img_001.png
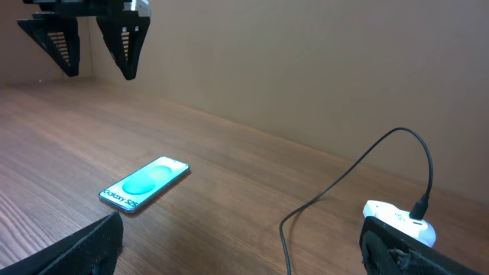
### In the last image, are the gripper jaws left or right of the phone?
right

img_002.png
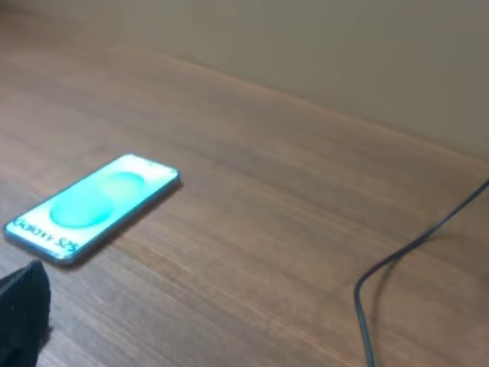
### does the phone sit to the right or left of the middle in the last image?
left

